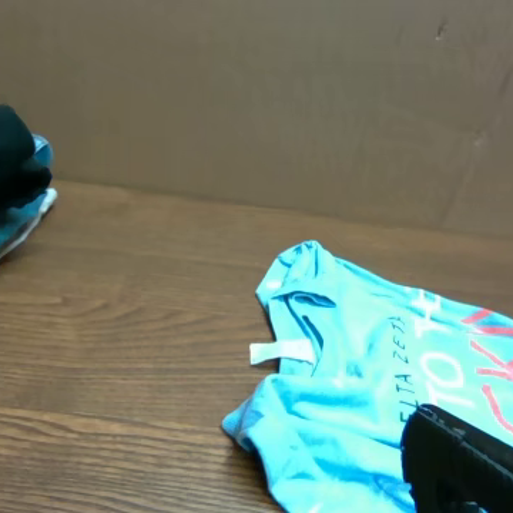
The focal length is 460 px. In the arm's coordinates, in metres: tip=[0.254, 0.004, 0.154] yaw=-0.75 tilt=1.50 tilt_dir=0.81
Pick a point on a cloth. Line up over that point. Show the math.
Cloth: pixel (409, 349)
Where the gripper would land: below the picture
Error right in the picture ~ 0.217 m
Error up in the picture ~ 0.236 m
Picture right, in the arm's axes = (cos(yaw), sin(yaw)) = (cos(-0.75), sin(-0.75)) = (0.732, -0.682)
Picture up, in the arm's axes = (-sin(yaw), cos(yaw)) = (0.682, 0.732)
Move = error right * picture right + error up * picture up = 0.217 * (0.732, -0.682) + 0.236 * (0.682, 0.732) = (0.320, 0.025) m
Target = tip + move = (0.254, 0.004) + (0.320, 0.025) = (0.574, 0.029) m
Length of the move = sqrt(0.320**2 + 0.025**2) = 0.321 m
Lined up before moving (within 0.02 m)? 0.321 >= 0.02, so no
